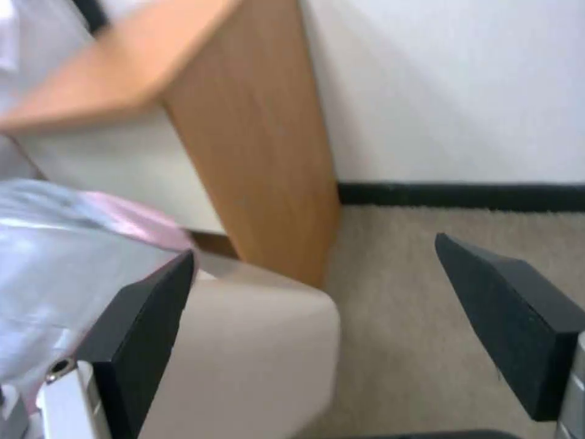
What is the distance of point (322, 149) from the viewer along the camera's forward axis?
638 millimetres

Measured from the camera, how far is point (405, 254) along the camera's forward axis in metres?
0.628

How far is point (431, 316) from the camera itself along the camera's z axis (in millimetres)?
545

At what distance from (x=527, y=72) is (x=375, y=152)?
270mm

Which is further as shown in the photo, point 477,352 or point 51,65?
point 51,65

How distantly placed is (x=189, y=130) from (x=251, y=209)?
131 mm

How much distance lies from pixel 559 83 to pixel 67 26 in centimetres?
91.3

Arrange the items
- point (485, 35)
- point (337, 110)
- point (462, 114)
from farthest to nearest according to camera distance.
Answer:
point (337, 110)
point (462, 114)
point (485, 35)

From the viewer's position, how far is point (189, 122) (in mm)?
317

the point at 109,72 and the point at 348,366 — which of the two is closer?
the point at 109,72

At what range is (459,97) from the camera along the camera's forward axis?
20.32 inches

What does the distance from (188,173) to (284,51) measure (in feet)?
0.796

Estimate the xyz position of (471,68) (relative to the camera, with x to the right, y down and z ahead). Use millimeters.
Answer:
(291, -184, 483)

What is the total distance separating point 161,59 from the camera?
33.3 cm

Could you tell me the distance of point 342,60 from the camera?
0.556 meters

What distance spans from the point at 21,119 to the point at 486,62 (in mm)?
689

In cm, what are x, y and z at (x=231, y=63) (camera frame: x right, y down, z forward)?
(-7.6, -14.5, 37.2)

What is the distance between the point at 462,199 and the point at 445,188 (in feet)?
0.124

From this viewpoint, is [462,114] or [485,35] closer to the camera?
[485,35]

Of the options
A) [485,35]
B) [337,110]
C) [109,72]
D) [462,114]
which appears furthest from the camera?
[337,110]

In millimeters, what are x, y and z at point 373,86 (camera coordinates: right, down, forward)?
(153, -187, 562)

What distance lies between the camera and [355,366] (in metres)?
0.540

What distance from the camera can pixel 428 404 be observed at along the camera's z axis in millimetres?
472
